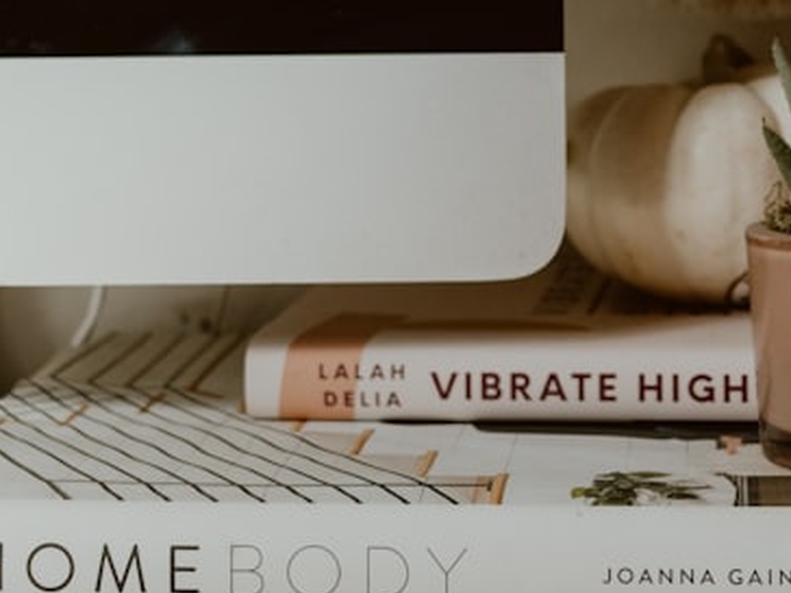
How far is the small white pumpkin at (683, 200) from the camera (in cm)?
71.9
